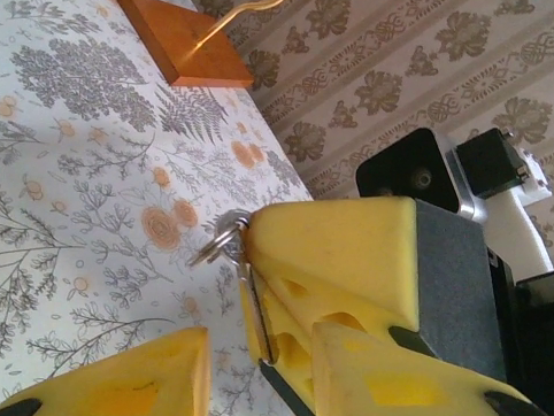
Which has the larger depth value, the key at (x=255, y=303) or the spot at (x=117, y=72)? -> the spot at (x=117, y=72)
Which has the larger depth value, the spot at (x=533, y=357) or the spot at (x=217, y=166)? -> the spot at (x=217, y=166)
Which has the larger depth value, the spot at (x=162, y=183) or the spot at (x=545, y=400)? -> the spot at (x=162, y=183)
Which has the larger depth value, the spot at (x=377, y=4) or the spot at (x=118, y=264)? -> the spot at (x=377, y=4)
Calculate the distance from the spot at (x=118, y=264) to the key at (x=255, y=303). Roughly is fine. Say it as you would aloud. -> twenty-three centimetres
